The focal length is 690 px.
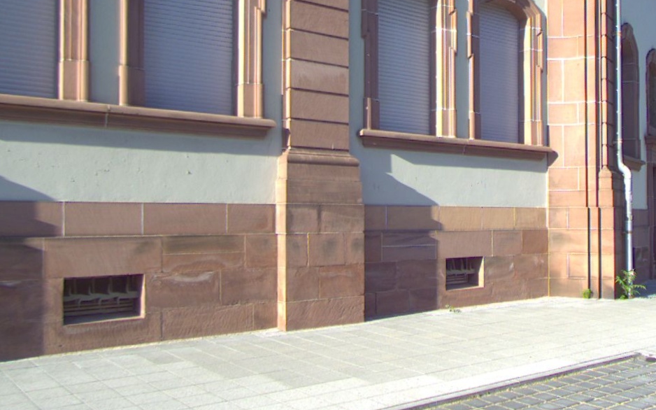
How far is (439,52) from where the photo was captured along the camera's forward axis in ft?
33.7

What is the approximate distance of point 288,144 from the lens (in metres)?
8.67

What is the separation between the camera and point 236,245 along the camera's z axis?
27.0ft

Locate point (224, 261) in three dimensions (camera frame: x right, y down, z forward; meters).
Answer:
(-1.18, 0.62, 8.13)

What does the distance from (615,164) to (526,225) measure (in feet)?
6.44

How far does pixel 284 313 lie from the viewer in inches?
332

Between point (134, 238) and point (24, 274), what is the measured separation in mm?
1107

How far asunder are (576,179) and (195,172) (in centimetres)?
663

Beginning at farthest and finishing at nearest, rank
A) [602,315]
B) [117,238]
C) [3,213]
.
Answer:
[602,315] > [117,238] > [3,213]

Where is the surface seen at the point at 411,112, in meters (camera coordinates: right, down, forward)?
(1.25, -1.32, 10.21)

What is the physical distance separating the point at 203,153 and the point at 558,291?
6550 mm

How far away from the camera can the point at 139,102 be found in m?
7.70

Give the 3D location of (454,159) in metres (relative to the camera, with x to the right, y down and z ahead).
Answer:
(1.91, -0.66, 10.31)

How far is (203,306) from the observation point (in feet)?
26.2

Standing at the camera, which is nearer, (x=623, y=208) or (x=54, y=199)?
(x=54, y=199)

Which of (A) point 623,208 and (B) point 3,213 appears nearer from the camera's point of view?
(B) point 3,213

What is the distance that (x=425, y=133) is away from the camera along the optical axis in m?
9.83

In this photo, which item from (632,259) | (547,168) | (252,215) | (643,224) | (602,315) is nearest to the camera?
(252,215)

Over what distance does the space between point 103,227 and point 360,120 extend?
11.9 feet

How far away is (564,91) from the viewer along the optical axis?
1150 centimetres

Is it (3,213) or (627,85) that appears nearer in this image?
(3,213)

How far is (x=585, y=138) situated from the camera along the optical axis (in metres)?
11.4

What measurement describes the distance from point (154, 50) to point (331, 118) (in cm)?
230
